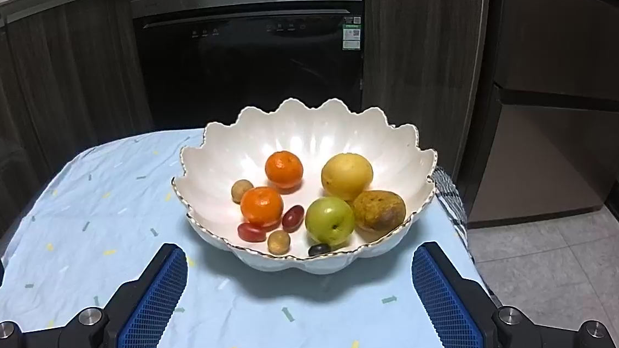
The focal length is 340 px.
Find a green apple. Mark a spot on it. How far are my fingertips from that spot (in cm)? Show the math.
Where the fingertips would meet: at (302, 247), depth ≈ 12.9 cm
Green apple: at (330, 220), depth ≈ 31.0 cm
Forward = object depth − fingertip depth = 31.0 − 12.9 = 18.1 cm
Right of the fingertips ≈ 2.8 cm
Down from the fingertips ≈ 2.5 cm
Total distance = √(forward² + right² + down²) = √(18.1² + 2.8² + 2.5²) = 18.5 cm
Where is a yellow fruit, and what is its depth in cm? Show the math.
Pixel: (346, 175)
Edge pixels: (323, 166), (369, 185)
Apparent span = √((369 − 323)² + (185 − 166)²) = 50 px
Physical span ≈ 5.5 cm
Depth = focal length × physical span / apparent span = 340 × 5.5 / 50 = 37.4 cm
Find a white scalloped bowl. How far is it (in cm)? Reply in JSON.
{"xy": [240, 151], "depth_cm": 44.6}
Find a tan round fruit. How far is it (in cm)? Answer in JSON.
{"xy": [241, 190], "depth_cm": 38.1}
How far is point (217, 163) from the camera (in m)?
0.418
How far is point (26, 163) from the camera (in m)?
0.462
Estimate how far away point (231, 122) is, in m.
0.925
